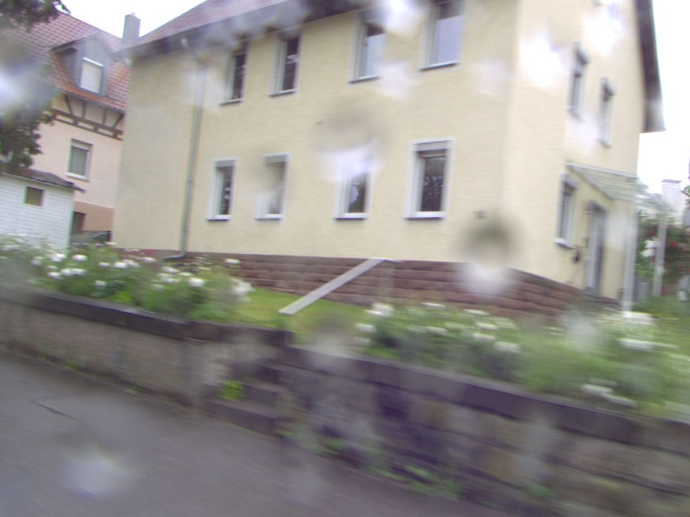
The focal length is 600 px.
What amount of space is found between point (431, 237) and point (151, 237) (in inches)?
353

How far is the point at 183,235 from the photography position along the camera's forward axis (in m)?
16.6

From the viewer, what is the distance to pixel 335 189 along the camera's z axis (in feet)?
43.5

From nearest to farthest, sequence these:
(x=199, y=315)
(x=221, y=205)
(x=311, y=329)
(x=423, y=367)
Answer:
(x=423, y=367), (x=199, y=315), (x=311, y=329), (x=221, y=205)

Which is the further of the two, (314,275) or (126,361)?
(314,275)

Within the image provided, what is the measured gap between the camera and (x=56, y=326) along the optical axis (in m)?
7.77

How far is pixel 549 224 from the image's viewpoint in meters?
12.1

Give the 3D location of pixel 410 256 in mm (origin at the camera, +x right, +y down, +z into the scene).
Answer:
(1306, -40, 11718)

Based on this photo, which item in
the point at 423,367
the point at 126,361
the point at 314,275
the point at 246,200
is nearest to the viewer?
the point at 423,367

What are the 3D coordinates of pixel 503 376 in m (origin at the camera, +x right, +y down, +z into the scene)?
(1.30, 0.92, 4.72)

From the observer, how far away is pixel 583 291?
13.6m

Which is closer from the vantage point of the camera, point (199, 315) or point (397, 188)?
point (199, 315)

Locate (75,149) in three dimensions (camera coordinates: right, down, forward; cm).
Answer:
(-1030, -400, 2545)

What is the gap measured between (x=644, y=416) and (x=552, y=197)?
9.22 m

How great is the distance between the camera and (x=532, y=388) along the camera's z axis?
160 inches

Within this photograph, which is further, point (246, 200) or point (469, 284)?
point (246, 200)

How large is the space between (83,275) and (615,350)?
6.36 metres

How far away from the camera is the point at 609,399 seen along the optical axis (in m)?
3.87

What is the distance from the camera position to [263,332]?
21.1ft

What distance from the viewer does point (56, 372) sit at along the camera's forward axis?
7323mm

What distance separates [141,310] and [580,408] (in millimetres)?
4944

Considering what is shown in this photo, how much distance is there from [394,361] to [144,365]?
300 centimetres

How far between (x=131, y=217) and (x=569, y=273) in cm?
1220
